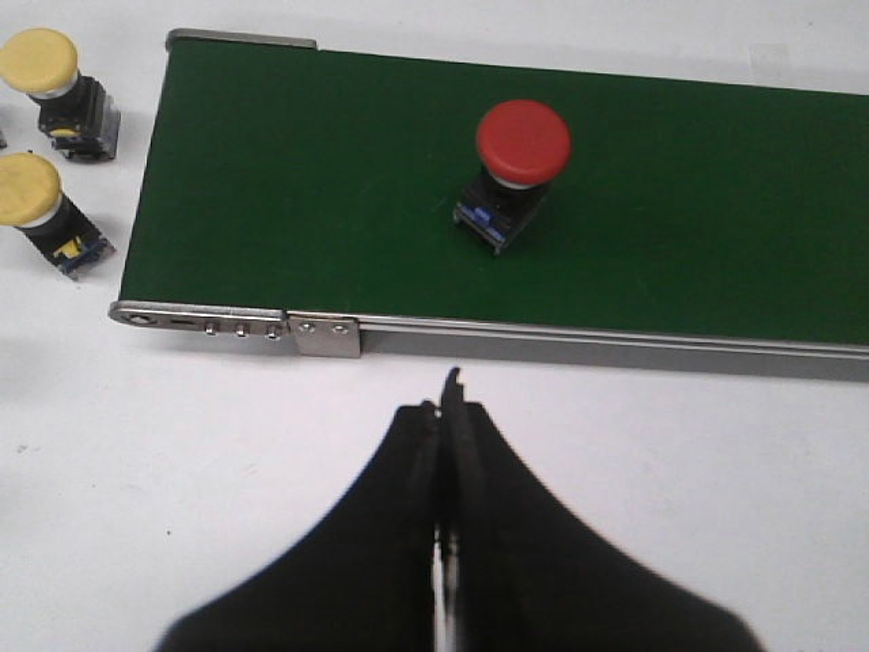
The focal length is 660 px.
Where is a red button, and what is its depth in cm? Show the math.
Location: (523, 139)
Opposite edges: (477, 142), (569, 142)
Apparent size = 569 - 477 = 92 px
Real size ≈ 3.7 cm
Distance = focal length × real size / apparent size = 660 × 3.7 / 92 = 26.5 cm
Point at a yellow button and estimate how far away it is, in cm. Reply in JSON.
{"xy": [37, 60], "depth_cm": 33.7}
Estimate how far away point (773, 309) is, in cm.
33.0
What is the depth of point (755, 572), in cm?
35.6
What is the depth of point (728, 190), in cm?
35.2
